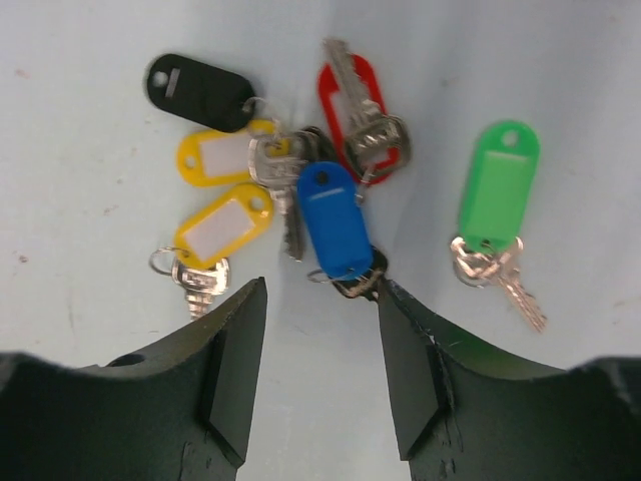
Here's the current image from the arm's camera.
After a quarter turn to the right, which edge would the green key at (506,152) be closer to, the bottom or top?
bottom
Packing a shelf left to right in the order shown in the photo, does the green key at (506,152) go in before or after the blue-tagged key at (333,214)?
after
In standard image pixel coordinates, would the check x(the small silver key at (375,130)) < x(the yellow-tagged key at (241,214)) pass?
no
